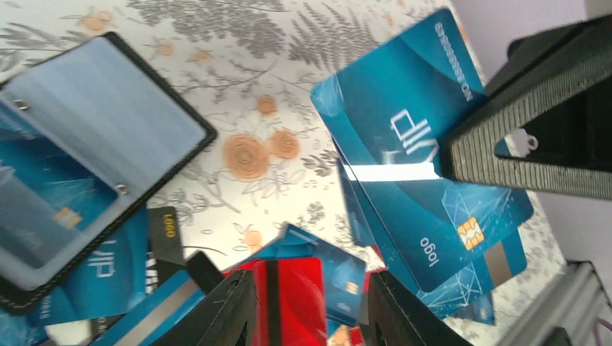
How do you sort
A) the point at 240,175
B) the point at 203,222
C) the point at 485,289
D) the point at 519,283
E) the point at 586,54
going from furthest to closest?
the point at 519,283 > the point at 240,175 > the point at 203,222 > the point at 485,289 > the point at 586,54

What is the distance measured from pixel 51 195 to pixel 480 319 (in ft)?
1.349

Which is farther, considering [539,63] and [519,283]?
[519,283]

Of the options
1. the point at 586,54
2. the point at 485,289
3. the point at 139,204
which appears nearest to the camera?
the point at 586,54

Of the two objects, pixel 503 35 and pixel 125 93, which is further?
pixel 503 35

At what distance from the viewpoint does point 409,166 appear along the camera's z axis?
0.108 m

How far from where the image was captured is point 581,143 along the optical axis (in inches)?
4.93

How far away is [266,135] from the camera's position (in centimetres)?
28.0

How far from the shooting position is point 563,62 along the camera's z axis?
0.103 metres

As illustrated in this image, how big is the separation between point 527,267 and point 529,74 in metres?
0.452

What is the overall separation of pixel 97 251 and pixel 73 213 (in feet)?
0.086

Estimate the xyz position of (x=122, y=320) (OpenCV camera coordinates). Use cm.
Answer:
(-10.4, 8.4, 18.3)

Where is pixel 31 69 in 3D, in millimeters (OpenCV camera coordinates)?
(-166, -63, 193)

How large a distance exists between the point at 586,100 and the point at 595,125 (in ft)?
0.034

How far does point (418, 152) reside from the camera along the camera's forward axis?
10.8 centimetres

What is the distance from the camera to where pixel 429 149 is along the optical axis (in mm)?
109

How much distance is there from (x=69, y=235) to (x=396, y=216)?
0.172m

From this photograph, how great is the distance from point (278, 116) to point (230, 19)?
0.332 feet

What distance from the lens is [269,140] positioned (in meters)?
0.280

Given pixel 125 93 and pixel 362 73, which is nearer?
pixel 362 73

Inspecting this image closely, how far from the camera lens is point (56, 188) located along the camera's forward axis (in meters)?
0.177

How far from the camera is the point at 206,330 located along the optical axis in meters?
0.061

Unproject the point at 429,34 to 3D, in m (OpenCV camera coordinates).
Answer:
(0.040, -0.045, 0.103)
